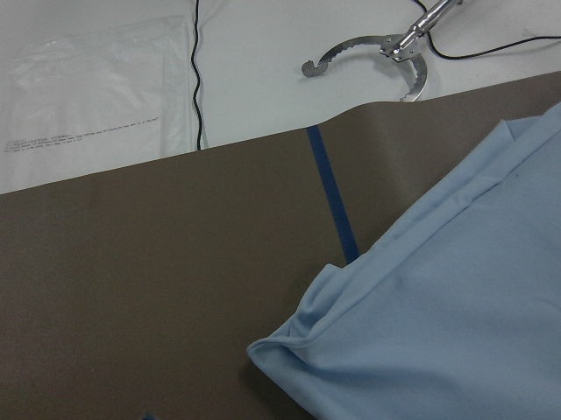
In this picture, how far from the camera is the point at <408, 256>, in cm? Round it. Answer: Approx. 28 centimetres.
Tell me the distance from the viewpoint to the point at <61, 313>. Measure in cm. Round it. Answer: Approx. 29 centimetres.
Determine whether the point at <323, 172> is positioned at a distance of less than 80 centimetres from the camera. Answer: Yes.
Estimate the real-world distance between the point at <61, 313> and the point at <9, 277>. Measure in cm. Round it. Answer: Approx. 6 centimetres.
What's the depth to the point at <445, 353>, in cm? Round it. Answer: Approx. 24 centimetres.
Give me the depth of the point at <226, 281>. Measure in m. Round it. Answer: Approx. 0.28 metres.
